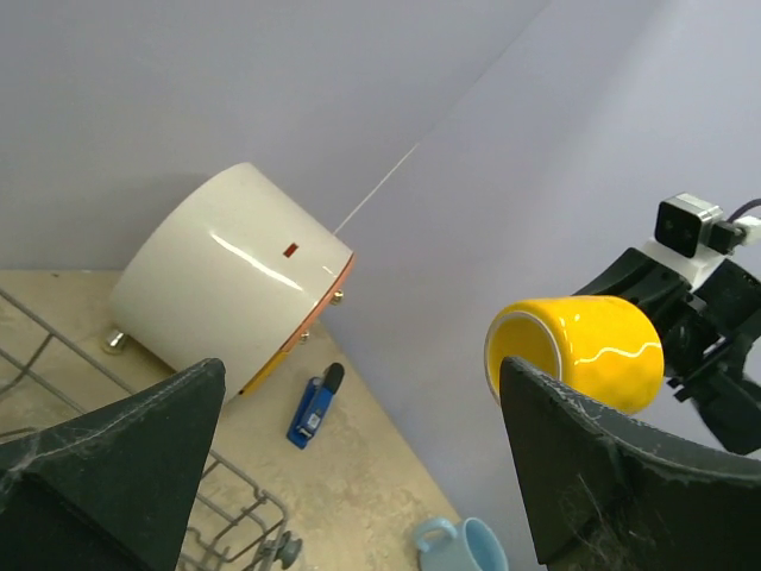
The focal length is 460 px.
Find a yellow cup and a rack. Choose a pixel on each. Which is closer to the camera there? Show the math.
Yellow cup: pixel (592, 342), depth ≈ 28.1 cm
Rack: pixel (226, 540), depth ≈ 48.0 cm
Compare the depths: 28.1 < 48.0
Closer to the camera: yellow cup
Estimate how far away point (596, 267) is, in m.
0.74
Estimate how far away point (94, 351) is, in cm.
51.7
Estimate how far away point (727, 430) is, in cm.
39.4
